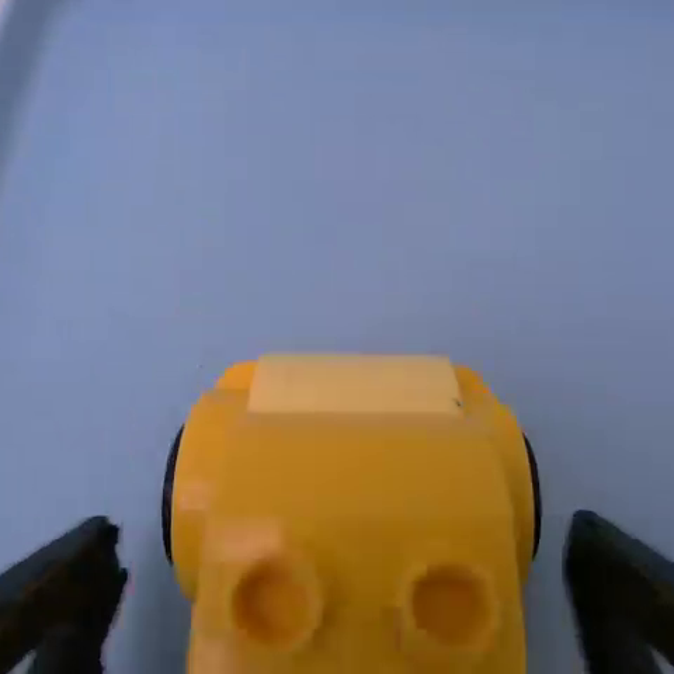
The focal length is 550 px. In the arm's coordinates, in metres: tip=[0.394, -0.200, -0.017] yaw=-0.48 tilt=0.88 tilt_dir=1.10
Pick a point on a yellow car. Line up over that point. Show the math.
Yellow car: at (360, 476)
Where the gripper would land: (342, 545)
Offset right in the image ≈ 0.003 m
Offset up in the image ≈ 0.007 m
Image right, in the arm's axes = (cos(yaw), sin(yaw)) = (cos(-0.48), sin(-0.48)) = (0.887, -0.462)
Image up, in the arm's axes = (-sin(yaw), cos(yaw)) = (0.462, 0.887)
Move = offset right * image right + offset up * image up = 0.003 * (0.887, -0.462) + 0.007 * (0.462, 0.887) = (0.006, 0.005) m
New position = tip + move = (0.394, -0.200) + (0.006, 0.005) = (0.400, -0.195) m
Distance to move = sqrt(0.006^2 + 0.005^2) = 0.008 m
Already lined up (within 0.02 m)? 0.008 < 0.02, so yes
